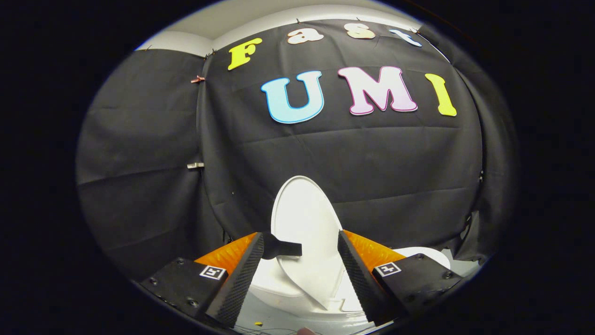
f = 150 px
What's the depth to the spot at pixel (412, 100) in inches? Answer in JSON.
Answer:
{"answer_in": 21.7}
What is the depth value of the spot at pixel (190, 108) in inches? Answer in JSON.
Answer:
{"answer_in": 31.3}
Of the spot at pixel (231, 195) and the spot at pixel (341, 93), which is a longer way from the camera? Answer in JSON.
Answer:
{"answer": "spot at pixel (231, 195)"}
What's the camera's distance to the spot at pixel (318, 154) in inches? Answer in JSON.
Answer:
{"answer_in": 29.4}
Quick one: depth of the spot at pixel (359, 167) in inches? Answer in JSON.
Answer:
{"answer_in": 27.6}
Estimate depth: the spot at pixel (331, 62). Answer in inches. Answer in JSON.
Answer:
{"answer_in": 25.1}
